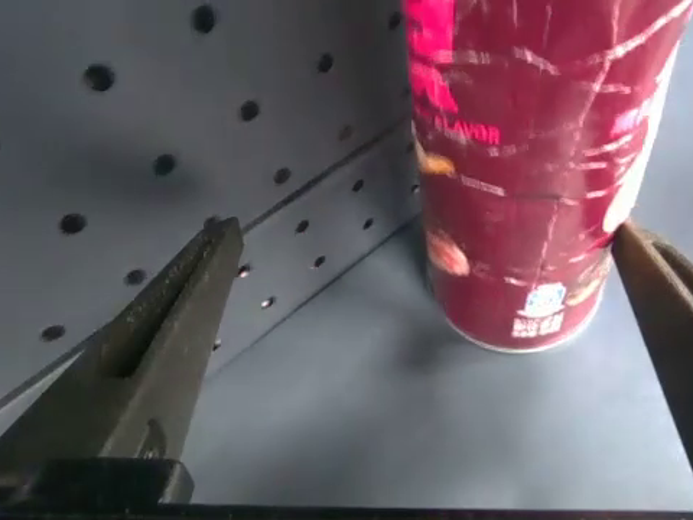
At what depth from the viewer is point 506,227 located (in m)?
0.114

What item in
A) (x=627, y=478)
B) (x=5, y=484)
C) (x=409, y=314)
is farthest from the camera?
(x=409, y=314)

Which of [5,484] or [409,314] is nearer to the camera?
[5,484]

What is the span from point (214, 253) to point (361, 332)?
8.2 centimetres

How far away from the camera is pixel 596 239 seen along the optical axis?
11.5cm

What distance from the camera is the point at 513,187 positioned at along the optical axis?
105 millimetres

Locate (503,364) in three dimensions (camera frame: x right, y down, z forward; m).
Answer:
(0.054, 0.036, 0.158)

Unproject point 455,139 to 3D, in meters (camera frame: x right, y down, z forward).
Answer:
(0.025, -0.027, 0.105)

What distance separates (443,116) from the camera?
0.340 feet

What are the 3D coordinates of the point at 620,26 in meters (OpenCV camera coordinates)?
(0.048, -0.041, 0.077)

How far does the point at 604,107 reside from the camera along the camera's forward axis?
0.089 meters

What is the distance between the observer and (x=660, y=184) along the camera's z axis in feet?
0.616

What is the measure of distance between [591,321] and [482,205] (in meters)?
0.079

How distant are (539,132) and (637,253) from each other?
4.0 centimetres

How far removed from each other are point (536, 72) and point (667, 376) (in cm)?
6.8

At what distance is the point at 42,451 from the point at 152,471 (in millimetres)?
16

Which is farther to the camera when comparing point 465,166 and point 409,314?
point 409,314

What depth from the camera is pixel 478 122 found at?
0.322ft

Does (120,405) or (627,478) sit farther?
(627,478)

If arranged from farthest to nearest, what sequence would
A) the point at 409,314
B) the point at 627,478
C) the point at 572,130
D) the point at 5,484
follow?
the point at 409,314 > the point at 627,478 > the point at 572,130 > the point at 5,484

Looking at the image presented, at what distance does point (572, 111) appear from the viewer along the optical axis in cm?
8.9

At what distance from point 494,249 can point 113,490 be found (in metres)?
0.096

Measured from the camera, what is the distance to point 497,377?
15.6 cm
